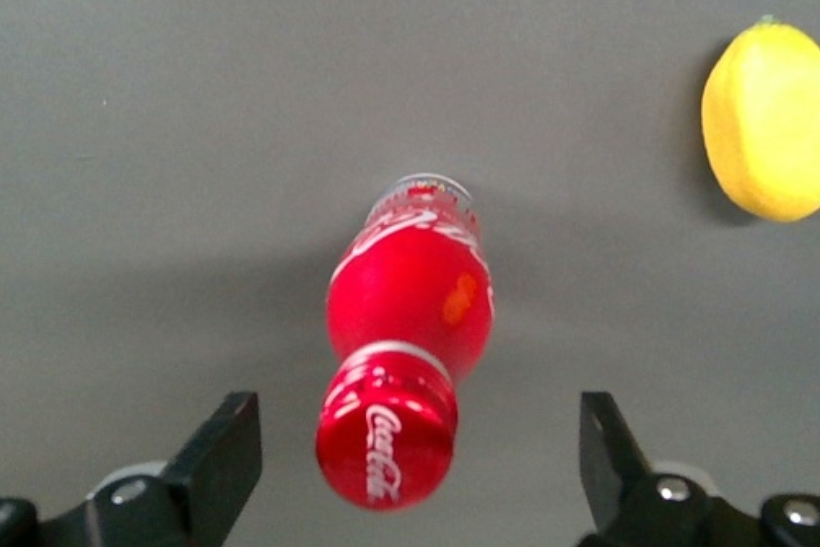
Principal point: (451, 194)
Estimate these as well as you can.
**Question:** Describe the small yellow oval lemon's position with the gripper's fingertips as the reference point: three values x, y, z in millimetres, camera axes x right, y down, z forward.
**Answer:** (140, -90, 96)

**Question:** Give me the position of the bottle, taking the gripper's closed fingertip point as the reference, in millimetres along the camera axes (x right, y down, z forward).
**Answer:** (0, -26, -6)

